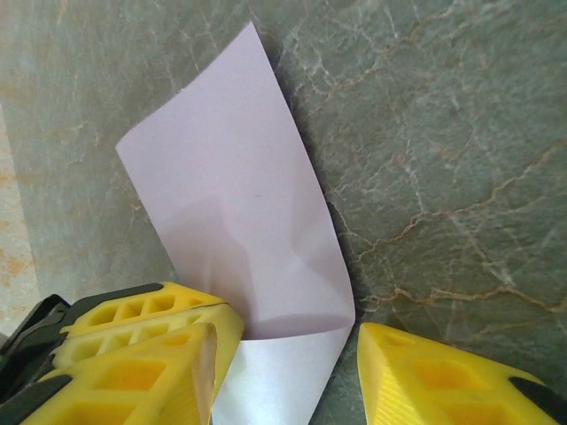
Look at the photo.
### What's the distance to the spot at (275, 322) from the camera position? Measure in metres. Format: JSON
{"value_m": 0.127}

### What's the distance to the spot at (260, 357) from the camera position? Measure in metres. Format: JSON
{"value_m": 0.128}

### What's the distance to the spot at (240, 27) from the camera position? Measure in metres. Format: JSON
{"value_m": 0.118}

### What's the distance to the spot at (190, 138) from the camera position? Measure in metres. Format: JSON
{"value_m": 0.144}

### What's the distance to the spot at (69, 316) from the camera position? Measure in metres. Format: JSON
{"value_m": 0.140}

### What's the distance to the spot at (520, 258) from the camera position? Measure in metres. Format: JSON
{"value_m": 0.070}

